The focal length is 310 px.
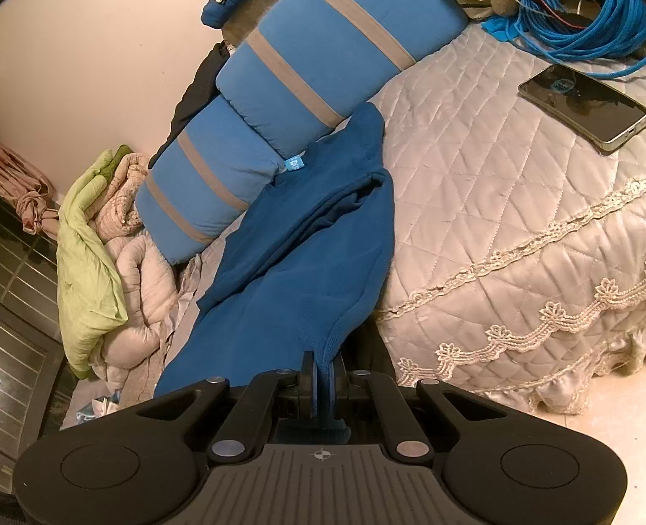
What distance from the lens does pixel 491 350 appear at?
253 millimetres

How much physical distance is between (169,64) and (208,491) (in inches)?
52.24

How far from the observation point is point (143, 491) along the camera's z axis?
0.037 m

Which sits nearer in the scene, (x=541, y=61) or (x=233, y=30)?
(x=541, y=61)

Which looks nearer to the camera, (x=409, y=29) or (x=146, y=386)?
(x=409, y=29)

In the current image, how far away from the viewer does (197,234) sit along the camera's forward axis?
99.5cm

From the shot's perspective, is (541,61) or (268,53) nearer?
(541,61)

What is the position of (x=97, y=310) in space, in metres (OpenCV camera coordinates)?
(-0.693, 0.133, 0.780)

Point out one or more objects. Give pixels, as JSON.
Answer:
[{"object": "phone", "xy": [582, 105]}]

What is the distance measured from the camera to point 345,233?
36.9cm

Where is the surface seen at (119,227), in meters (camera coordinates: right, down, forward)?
(-0.762, -0.145, 1.005)

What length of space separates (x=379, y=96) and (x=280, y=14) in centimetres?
32.1

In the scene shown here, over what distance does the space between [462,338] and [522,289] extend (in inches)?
2.90

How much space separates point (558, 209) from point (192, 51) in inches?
47.71

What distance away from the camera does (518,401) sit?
1.133ft

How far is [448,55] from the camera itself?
466mm

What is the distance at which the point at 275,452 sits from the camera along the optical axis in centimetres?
5.4

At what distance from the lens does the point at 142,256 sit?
1.012 meters
